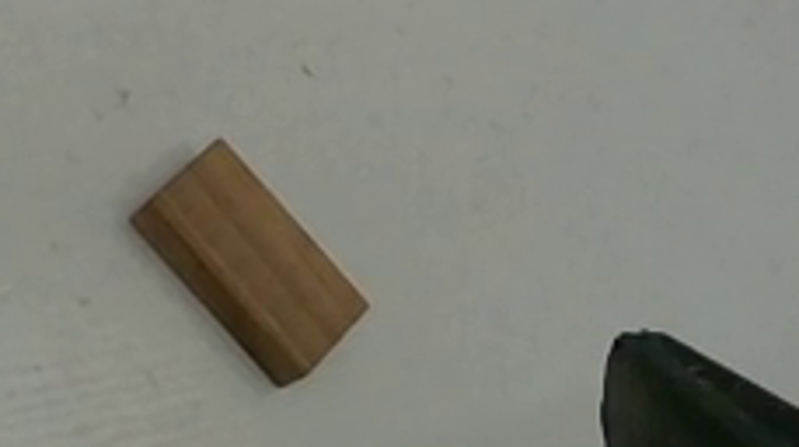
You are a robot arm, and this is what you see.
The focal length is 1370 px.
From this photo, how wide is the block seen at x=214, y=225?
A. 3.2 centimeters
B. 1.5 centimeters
A

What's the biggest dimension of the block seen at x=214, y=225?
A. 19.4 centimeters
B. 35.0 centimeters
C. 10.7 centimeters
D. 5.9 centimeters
D

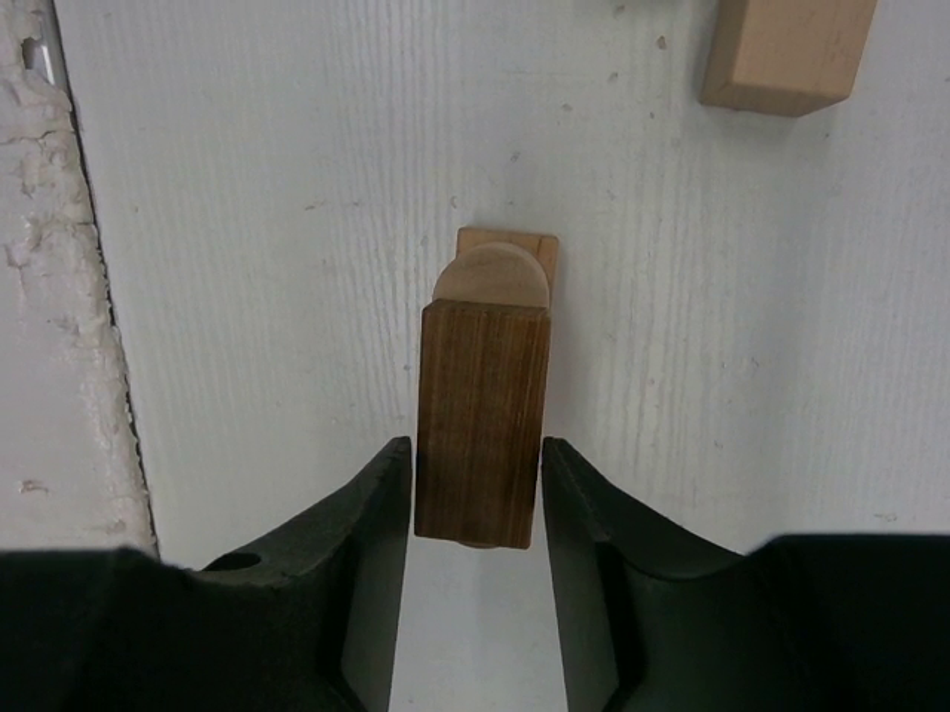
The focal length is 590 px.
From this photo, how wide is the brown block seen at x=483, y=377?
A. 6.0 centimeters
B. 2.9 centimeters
B

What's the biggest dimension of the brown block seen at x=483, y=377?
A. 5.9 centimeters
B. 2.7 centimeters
A

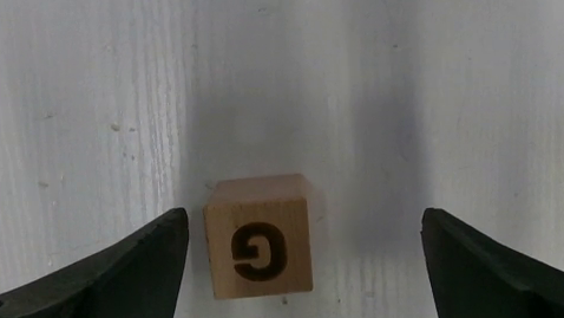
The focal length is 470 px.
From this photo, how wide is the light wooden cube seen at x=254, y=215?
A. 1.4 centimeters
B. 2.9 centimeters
B

